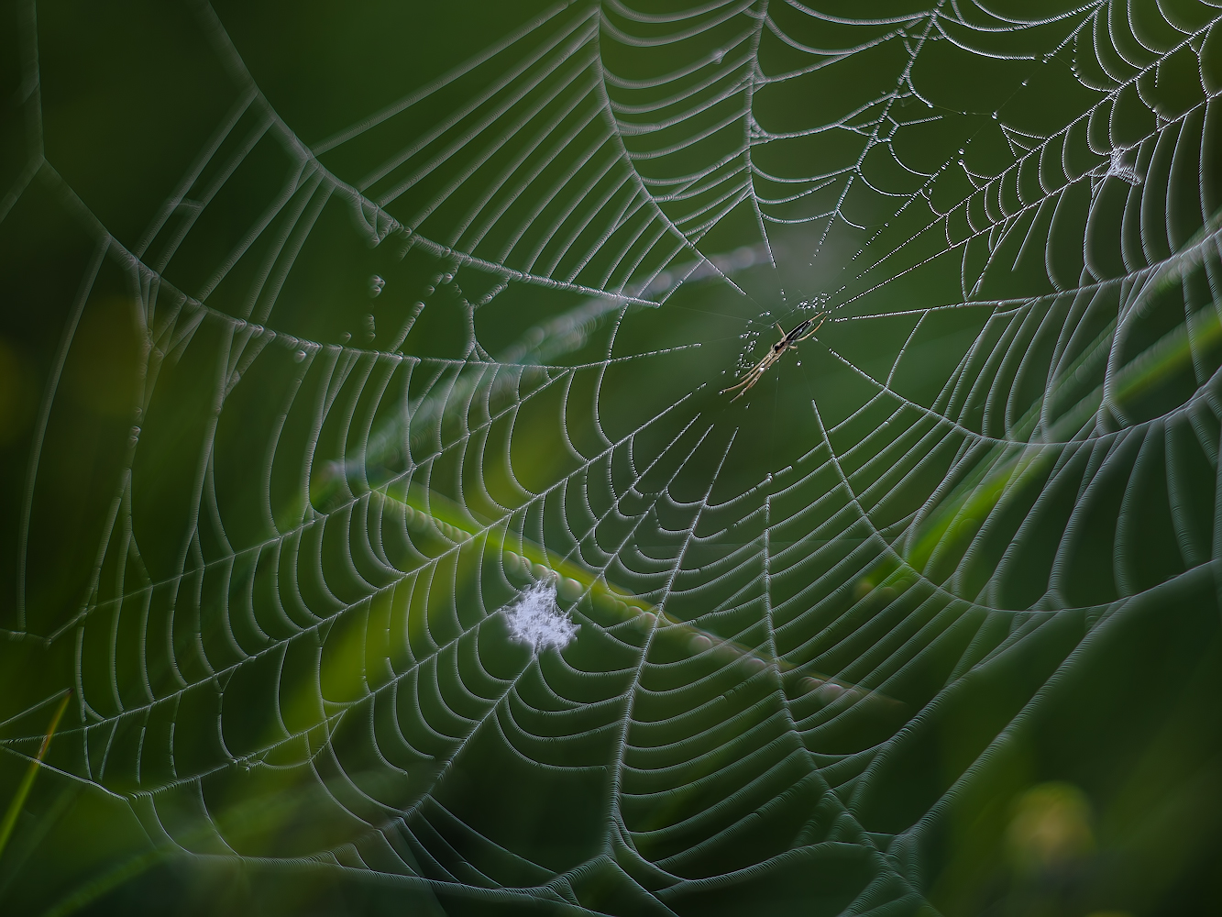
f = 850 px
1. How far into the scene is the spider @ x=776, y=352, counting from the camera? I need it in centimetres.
Roughly 11.1 centimetres.
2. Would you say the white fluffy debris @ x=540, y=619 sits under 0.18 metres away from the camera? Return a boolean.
True
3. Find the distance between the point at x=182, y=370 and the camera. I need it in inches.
Roughly 4.0 inches.
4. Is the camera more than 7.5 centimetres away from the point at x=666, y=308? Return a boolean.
True
